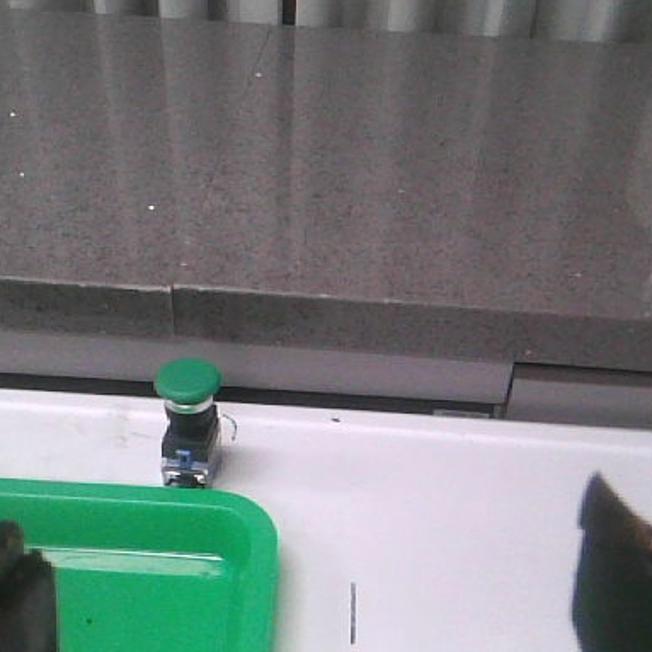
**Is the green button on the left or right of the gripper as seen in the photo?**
Easy: left.

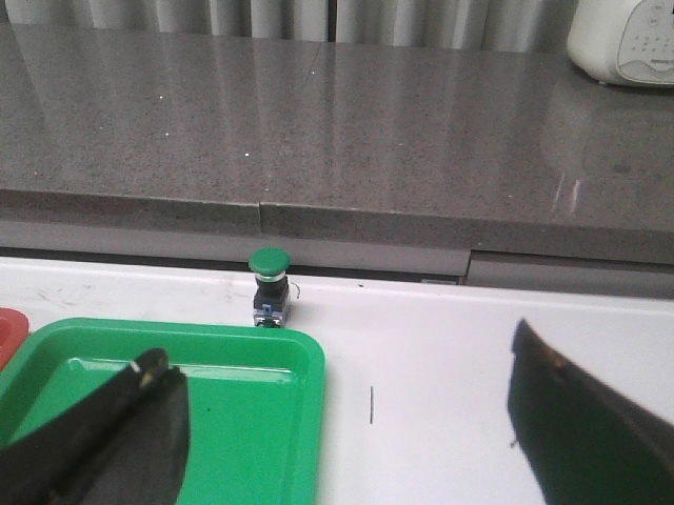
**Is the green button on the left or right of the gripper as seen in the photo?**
Easy: left.

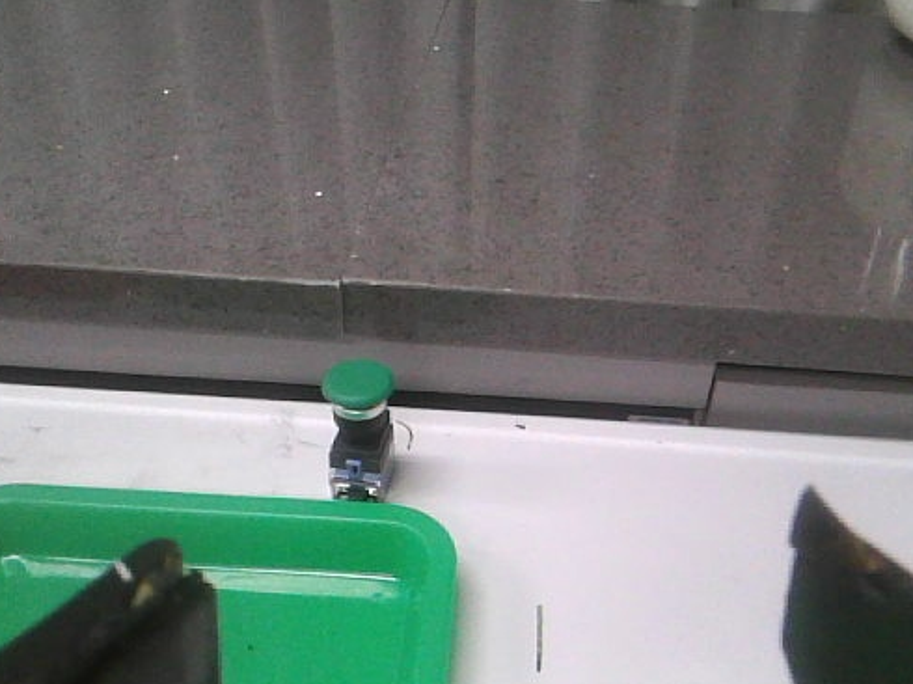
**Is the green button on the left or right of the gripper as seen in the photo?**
Easy: left.

